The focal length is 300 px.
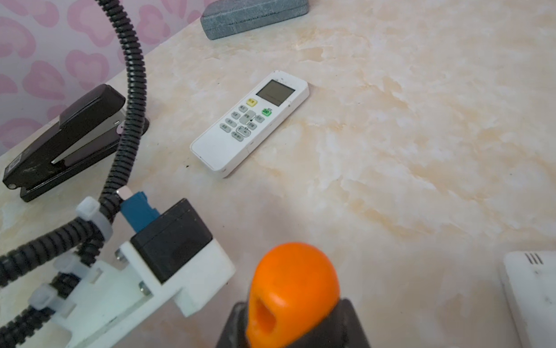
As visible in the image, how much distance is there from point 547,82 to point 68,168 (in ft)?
1.606

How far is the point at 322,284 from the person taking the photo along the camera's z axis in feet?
0.247

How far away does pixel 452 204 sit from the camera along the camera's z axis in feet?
0.706

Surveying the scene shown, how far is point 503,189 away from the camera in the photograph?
0.690 feet

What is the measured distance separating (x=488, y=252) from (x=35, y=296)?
0.243 metres

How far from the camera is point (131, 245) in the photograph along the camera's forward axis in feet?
0.476

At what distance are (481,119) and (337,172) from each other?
0.420 feet

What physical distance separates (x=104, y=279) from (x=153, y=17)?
1.719 feet

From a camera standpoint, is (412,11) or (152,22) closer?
(412,11)

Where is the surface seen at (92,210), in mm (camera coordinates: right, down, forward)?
(-85, 15, 143)

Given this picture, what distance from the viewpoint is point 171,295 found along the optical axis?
0.145 metres

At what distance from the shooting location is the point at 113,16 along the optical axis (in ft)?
0.543

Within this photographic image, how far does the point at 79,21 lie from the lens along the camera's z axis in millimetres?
476

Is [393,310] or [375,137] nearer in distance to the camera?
[393,310]

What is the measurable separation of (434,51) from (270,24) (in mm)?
235

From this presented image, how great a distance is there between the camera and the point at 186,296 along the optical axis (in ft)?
0.489

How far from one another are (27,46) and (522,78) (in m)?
0.632

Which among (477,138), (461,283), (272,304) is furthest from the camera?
(477,138)

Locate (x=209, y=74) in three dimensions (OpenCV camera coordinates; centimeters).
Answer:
(-9.1, -12.5, 39.9)

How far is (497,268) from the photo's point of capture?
18.6 cm

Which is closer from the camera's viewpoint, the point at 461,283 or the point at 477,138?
the point at 461,283

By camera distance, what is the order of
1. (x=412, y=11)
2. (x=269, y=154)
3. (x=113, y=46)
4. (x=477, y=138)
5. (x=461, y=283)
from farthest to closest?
(x=113, y=46), (x=412, y=11), (x=269, y=154), (x=477, y=138), (x=461, y=283)

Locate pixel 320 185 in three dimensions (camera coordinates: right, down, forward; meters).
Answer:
(0.037, 0.008, 0.256)
